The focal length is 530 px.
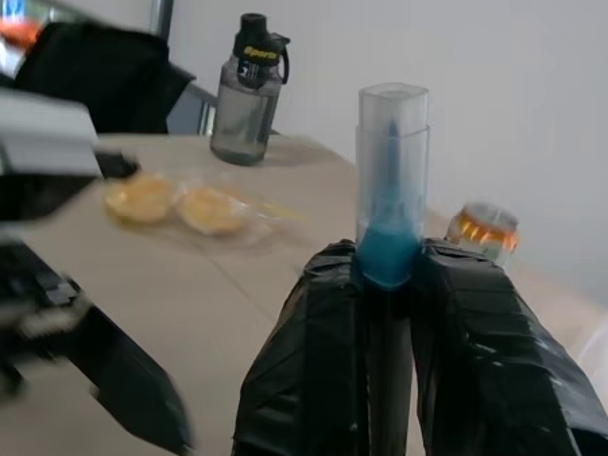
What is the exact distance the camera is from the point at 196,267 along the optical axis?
472 mm

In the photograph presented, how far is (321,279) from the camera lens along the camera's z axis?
8.0 cm

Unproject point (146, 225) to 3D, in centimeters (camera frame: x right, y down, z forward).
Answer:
(-14.9, -0.2, 51.0)

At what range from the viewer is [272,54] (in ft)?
2.258

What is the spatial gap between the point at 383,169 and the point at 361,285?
0.019 metres

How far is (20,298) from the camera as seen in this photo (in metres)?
0.193

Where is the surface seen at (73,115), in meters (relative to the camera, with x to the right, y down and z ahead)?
(-0.082, -0.040, 0.191)

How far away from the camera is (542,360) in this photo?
0.059 meters

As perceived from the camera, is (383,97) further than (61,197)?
No

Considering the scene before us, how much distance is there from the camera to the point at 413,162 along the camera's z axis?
0.271 feet

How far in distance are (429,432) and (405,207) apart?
0.034 meters

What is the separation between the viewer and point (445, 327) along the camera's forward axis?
6.8 cm

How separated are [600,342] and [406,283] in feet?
1.452

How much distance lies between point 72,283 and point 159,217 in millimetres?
290

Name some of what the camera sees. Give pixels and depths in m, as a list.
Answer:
- dark pen [392, 181]: 0.083 m

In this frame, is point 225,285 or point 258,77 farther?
point 258,77

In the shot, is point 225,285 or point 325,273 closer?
point 325,273

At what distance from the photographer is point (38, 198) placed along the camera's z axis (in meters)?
0.181
